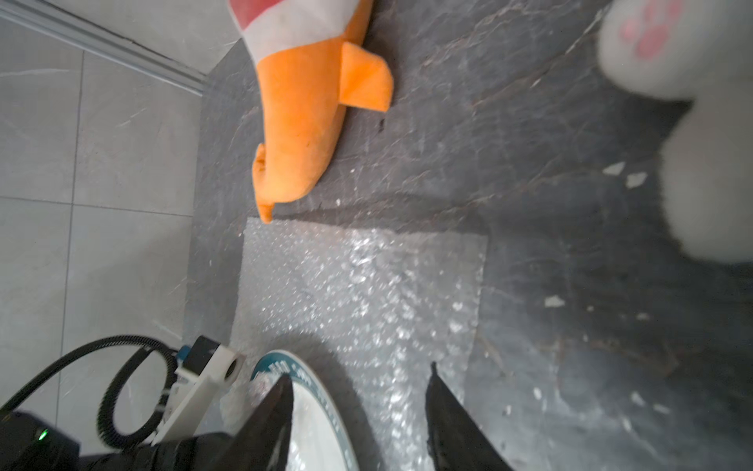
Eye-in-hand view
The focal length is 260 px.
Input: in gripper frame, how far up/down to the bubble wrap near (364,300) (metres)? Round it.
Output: down 0.04 meters
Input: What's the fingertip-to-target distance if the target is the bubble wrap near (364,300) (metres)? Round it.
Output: about 0.10 meters
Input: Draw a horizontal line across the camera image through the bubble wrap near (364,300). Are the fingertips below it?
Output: yes
